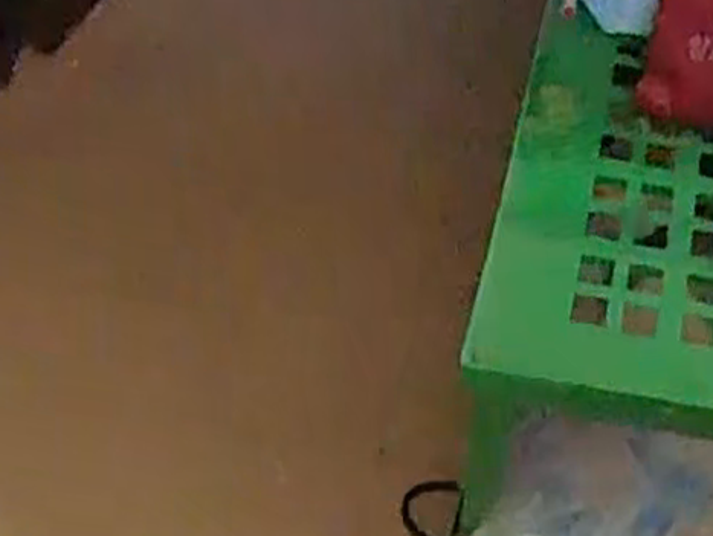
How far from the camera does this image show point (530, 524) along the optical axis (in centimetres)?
85.1

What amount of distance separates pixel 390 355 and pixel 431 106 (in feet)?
0.959

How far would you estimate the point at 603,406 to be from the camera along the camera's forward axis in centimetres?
71.7

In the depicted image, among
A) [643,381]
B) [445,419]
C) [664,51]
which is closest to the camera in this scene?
[643,381]

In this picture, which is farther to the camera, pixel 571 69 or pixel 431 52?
pixel 431 52

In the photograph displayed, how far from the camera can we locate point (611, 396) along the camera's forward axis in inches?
27.91

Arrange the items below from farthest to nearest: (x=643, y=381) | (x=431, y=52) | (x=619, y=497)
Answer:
(x=431, y=52) → (x=619, y=497) → (x=643, y=381)

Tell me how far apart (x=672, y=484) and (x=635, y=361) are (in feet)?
0.701

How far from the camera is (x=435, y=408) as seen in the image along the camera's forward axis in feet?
4.228

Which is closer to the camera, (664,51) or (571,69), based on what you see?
(664,51)

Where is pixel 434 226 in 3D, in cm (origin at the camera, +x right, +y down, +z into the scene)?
(8.9, -4.7, 128.0)

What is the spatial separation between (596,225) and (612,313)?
8.1 cm

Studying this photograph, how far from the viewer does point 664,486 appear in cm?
89.2

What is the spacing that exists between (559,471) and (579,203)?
23.4 cm

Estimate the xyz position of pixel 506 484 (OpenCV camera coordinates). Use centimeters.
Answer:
(12.4, 18.0, 92.3)

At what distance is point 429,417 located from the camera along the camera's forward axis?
1288 millimetres

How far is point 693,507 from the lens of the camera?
2.930 ft

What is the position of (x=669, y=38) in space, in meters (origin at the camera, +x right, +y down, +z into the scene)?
(0.221, -0.162, 0.788)

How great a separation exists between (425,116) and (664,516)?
0.501 metres

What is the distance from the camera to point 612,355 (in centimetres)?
73.3

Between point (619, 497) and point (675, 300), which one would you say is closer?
point (675, 300)

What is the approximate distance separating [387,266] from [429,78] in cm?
21.4

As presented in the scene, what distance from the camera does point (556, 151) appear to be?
33.21 inches
